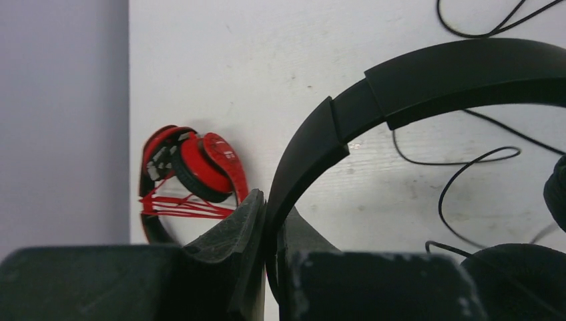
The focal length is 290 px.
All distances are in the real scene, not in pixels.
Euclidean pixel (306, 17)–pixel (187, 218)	33 cm
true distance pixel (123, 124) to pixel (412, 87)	53 cm
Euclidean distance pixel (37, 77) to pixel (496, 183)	58 cm
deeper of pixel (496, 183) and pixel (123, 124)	pixel (123, 124)
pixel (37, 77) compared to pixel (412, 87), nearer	pixel (412, 87)
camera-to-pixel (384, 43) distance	35 cm
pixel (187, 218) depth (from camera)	43 cm
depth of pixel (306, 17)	39 cm
